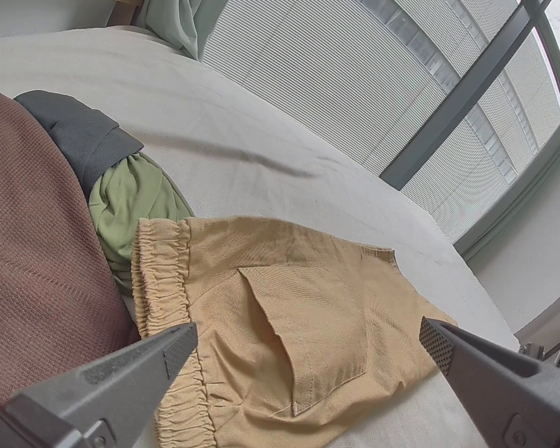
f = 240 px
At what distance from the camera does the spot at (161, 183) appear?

218 mm from the camera.

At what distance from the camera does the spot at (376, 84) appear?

1007 mm from the camera.

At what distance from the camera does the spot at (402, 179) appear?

1273 mm from the camera.

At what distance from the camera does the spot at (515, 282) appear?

1246 mm from the camera.

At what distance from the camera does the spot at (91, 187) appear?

164 mm from the camera.

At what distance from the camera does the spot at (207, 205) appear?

281 mm from the camera.

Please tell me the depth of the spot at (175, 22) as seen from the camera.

The depth is 660 mm.

